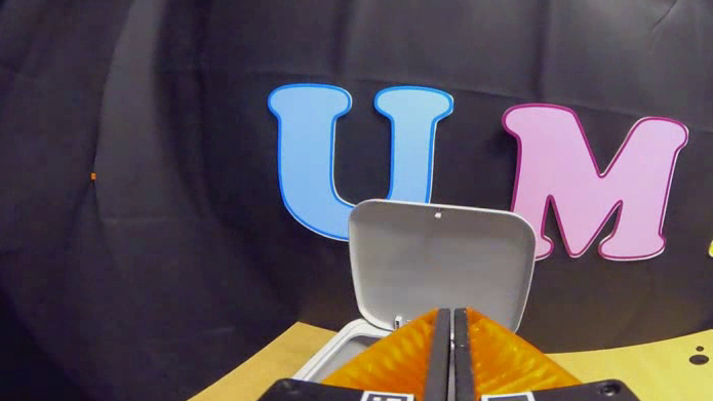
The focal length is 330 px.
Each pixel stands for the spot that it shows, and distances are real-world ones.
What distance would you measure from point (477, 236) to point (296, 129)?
38.8 centimetres

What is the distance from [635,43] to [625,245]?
0.428 metres

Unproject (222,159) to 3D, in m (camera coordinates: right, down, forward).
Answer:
(-0.287, -0.084, 0.644)

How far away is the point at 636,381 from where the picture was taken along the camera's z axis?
411 mm

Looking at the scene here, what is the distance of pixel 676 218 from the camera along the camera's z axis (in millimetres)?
391

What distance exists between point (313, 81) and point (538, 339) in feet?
2.432

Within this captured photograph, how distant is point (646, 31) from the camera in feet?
1.060

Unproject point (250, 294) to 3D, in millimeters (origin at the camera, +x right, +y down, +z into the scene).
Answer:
(-274, 263, 757)

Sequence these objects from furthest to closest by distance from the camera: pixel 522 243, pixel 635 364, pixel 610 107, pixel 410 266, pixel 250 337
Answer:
pixel 250 337 > pixel 635 364 > pixel 610 107 > pixel 410 266 > pixel 522 243

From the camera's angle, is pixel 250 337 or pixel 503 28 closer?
pixel 503 28

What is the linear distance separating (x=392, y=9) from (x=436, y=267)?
465mm

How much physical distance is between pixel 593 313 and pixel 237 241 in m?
0.781

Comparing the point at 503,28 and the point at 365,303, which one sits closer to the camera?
the point at 365,303

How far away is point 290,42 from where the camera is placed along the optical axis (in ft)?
1.733

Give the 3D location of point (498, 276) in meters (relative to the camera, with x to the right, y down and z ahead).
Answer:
(0.138, 0.092, 0.304)

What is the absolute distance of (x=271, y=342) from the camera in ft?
2.600

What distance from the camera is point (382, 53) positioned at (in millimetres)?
492

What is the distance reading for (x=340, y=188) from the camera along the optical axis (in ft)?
1.893

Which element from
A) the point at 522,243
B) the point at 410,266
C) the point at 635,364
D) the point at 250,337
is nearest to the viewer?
the point at 522,243

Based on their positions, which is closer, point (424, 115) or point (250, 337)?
point (424, 115)

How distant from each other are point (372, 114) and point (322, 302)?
1.506ft

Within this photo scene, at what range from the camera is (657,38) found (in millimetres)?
318

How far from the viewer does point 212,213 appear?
0.705m
